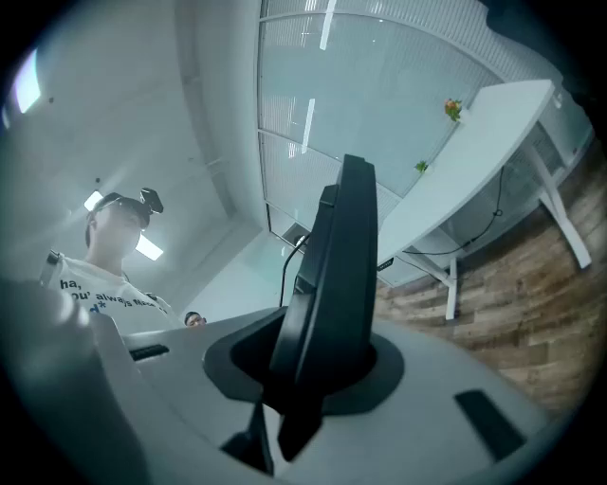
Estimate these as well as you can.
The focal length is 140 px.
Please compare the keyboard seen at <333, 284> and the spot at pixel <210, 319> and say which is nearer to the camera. The keyboard seen at <333, 284>
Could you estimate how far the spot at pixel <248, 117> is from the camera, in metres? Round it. About 1.16 metres
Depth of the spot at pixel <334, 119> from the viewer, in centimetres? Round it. About 83 centimetres
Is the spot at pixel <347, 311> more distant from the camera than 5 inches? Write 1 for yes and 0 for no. 0
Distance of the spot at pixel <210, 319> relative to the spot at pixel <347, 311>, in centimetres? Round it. About 294 centimetres
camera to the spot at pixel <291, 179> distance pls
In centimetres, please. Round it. About 145 centimetres
